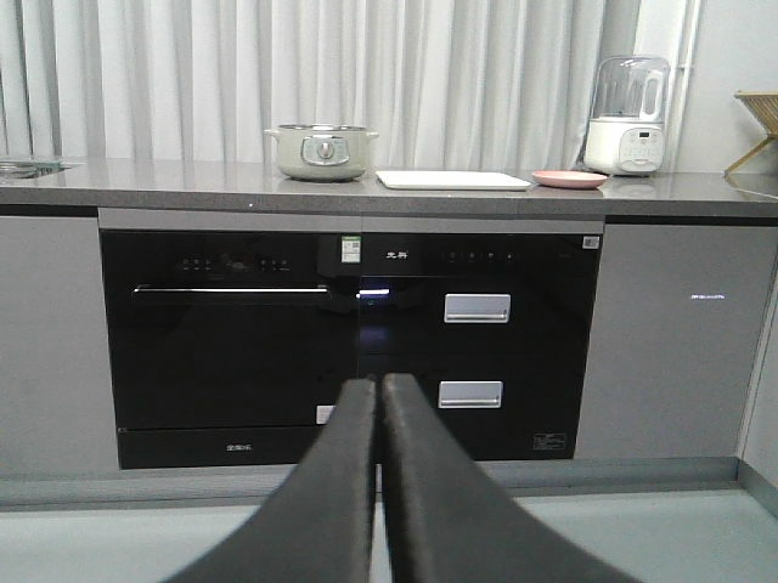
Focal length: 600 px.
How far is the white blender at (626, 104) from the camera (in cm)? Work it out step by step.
Actual size ≈ 35.1 cm
Edges: (622, 173), (630, 56)
Apparent size = √((630 − 622)² + (173 − 56)²) = 117 px
Distance = focal length × actual size ÷ apparent size = 600 × 35.1 ÷ 117 = 180.0 cm
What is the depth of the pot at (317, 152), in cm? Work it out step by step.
Actual size ≈ 24.5 cm
Edges: (277, 151), (369, 154)
Apparent size = √((369 − 277)² + (154 − 151)²) = 92 px
Distance = focal length × actual size ÷ apparent size = 600 × 24.5 ÷ 92 = 159.8 cm
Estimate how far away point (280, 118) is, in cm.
197.0
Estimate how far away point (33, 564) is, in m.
1.302
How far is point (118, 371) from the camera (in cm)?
143.4
